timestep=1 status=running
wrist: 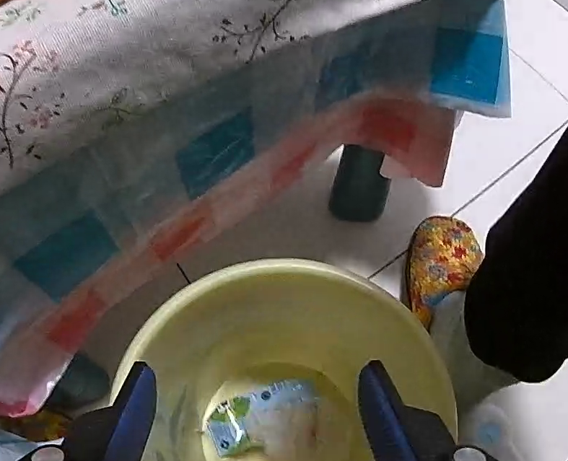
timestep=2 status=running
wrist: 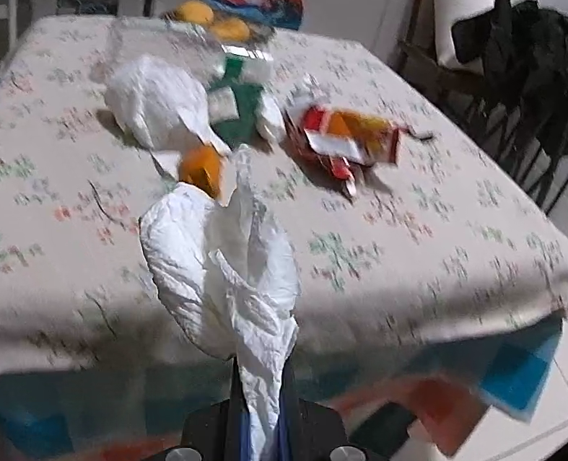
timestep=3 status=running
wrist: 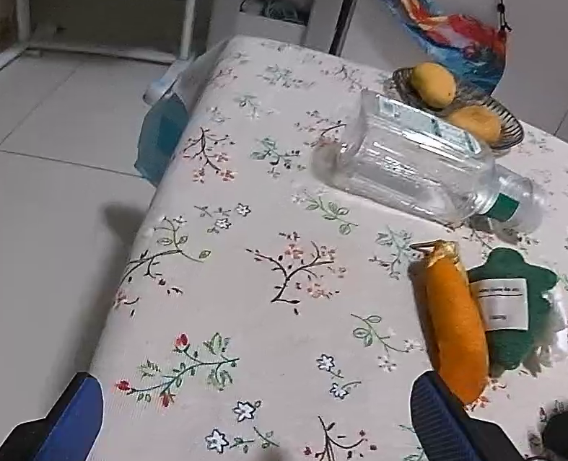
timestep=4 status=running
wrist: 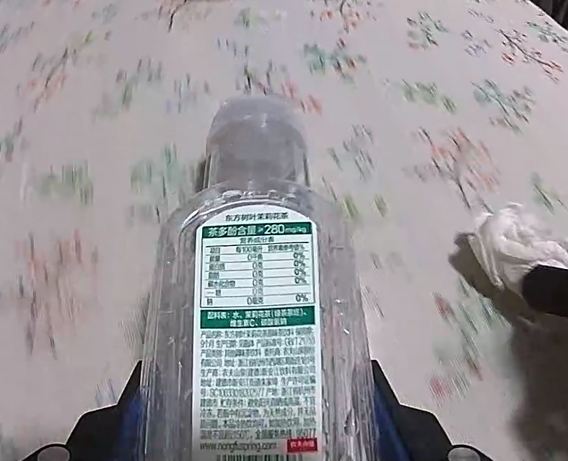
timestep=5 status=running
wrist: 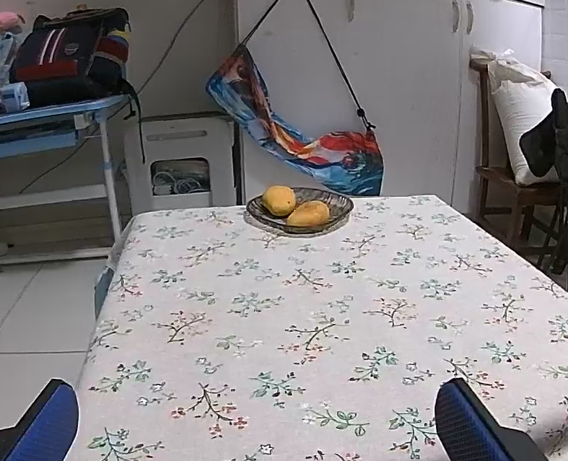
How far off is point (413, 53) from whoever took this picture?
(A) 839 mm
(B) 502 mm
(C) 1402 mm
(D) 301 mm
C
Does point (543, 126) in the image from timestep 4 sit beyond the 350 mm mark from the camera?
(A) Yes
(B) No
B
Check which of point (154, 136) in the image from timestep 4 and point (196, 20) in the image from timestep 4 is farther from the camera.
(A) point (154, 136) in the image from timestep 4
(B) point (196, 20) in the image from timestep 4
B
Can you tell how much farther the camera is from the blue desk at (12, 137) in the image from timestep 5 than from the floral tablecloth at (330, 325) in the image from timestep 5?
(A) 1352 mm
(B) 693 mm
B
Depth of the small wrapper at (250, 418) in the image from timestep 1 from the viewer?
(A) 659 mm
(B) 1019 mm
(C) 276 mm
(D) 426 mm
D
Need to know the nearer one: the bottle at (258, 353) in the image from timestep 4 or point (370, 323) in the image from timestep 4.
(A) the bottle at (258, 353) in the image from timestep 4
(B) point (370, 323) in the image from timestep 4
A
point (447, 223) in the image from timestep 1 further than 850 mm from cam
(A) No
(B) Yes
A
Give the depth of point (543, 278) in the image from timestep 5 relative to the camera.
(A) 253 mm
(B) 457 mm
B
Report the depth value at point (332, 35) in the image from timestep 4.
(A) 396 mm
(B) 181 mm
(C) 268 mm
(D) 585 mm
C
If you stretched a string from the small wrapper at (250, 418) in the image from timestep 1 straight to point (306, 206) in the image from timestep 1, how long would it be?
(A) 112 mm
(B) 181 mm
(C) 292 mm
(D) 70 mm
C
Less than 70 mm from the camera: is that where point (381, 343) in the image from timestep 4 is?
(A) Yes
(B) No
B
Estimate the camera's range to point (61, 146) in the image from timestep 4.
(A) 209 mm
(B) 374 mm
A
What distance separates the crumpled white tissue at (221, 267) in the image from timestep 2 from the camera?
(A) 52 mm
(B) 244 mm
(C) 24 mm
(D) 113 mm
D
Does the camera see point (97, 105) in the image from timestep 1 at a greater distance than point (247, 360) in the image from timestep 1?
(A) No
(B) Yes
A
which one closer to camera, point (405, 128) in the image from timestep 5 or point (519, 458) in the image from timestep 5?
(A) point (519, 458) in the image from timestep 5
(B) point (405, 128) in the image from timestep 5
A
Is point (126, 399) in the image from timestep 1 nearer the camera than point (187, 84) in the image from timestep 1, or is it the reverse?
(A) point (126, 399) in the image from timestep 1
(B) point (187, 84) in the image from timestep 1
A
